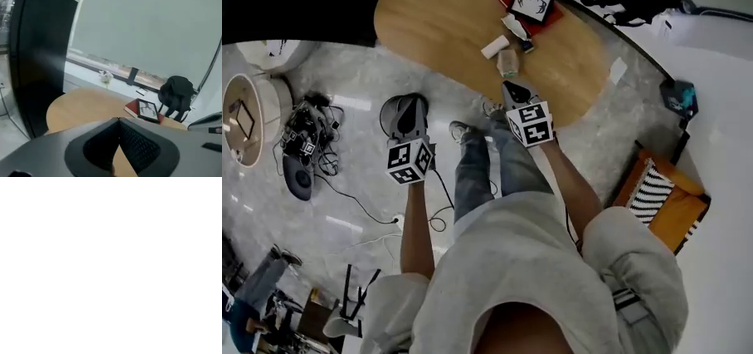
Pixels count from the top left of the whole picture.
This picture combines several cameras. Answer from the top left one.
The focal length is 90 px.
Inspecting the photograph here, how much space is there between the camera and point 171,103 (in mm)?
859

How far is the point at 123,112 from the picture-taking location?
0.614 meters

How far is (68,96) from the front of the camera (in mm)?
597

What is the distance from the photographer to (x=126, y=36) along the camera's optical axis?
0.859m

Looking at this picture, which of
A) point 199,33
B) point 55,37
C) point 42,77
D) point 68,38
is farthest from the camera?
point 199,33

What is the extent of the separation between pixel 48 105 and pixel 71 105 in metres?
0.261

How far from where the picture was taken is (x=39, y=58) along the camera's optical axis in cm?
42.6

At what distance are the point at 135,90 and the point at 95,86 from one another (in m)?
0.440

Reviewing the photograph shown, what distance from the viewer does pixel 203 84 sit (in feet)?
2.885

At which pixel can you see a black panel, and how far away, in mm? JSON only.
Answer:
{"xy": [39, 61], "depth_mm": 437}

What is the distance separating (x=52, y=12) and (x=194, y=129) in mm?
713

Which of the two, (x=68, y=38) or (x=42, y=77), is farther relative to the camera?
(x=68, y=38)

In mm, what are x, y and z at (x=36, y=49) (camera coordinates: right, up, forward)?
(-379, 181, 384)

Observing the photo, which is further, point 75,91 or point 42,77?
point 75,91

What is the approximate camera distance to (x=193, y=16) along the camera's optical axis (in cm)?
59.1

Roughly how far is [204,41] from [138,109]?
1054 millimetres

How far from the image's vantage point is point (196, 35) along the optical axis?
0.674m

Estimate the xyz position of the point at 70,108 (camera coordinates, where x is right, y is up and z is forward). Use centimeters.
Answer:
(-22.8, -11.5, 52.4)
